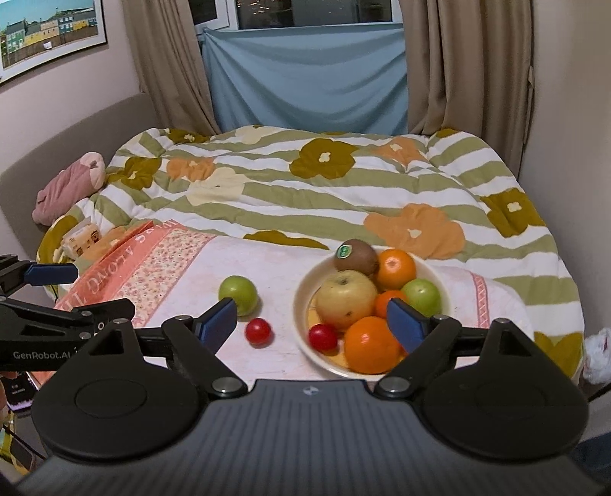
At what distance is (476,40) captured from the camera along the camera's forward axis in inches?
32.51

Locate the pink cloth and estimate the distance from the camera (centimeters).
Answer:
(126, 263), 46.7 centimeters

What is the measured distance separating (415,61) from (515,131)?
59.0 centimetres

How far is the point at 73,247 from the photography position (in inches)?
28.26

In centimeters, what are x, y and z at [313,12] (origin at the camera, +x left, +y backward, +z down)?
(-2.0, -116.6, -118.7)

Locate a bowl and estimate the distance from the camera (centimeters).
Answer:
(301,320), 33.5 centimeters

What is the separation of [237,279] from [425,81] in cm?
116.6

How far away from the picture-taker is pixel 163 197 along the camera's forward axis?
1035 mm

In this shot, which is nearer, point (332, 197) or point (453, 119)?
point (332, 197)

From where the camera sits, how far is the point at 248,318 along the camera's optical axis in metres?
0.363

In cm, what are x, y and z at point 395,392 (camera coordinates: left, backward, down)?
(-1.9, -5.5, 3.5)

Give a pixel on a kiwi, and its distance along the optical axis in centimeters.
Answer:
(354, 255), 34.6 centimeters

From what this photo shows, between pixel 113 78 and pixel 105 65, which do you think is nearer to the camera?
pixel 105 65

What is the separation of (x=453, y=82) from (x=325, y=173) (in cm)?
68.6

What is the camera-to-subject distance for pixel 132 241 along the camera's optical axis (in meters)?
0.501

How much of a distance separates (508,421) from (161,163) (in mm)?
1323

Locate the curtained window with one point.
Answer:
[305, 15]

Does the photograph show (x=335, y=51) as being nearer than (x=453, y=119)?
No

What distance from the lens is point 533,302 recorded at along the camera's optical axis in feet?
1.566

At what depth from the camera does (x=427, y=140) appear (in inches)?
46.55

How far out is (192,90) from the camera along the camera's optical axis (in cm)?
138.5

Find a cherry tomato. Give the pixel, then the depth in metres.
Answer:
[259, 332], 0.320 metres

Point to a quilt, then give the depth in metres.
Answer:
(305, 190), 0.926 metres
